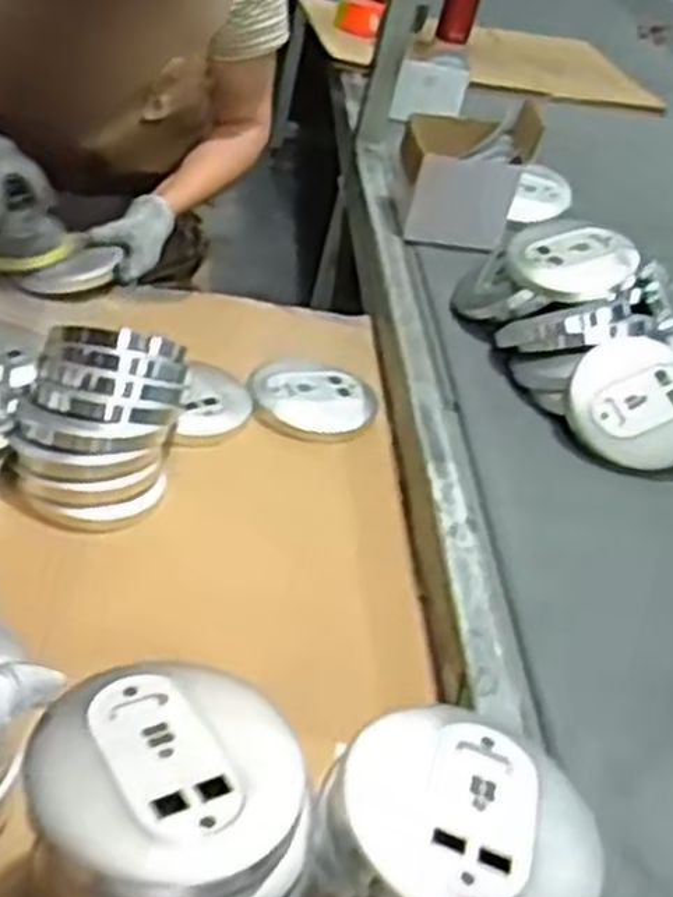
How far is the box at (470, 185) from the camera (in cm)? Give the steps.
Opposite edges: (469, 117), (469, 249)
True size ≈ 15.7 cm
Size in pixels = 249 - 117 = 132 px
Focal length ≈ 1050 px
Distance from the camera = focal length × true size / size in pixels = 1050 × 15.7 / 132 = 124.9 cm
